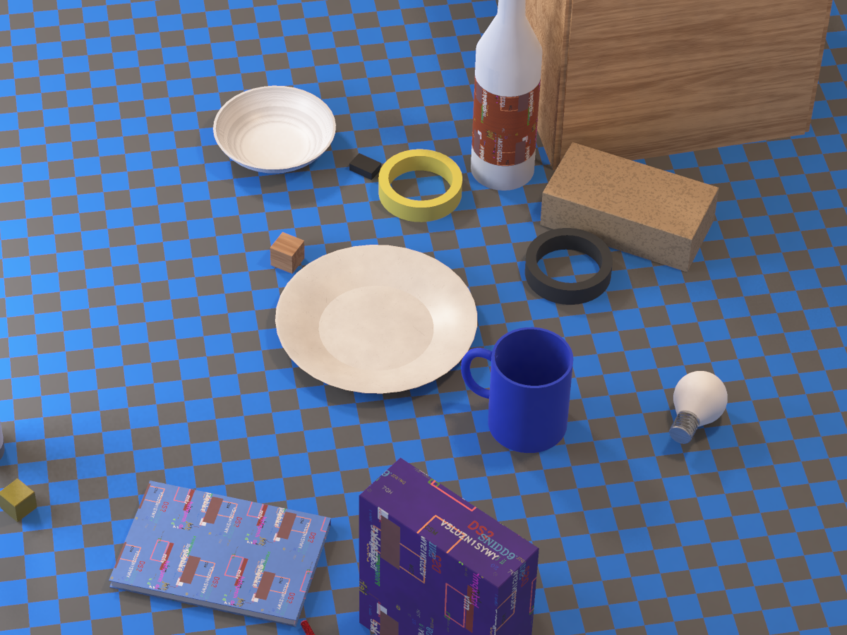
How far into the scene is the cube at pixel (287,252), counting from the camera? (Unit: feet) It's roughly 9.3 feet from the lens.
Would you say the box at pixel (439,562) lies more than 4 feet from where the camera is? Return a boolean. true
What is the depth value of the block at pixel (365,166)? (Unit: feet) Looks like 9.7 feet.
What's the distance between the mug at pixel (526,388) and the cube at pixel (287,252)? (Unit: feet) Around 1.3 feet.
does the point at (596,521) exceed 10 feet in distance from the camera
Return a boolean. false
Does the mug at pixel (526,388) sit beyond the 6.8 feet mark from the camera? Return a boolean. true
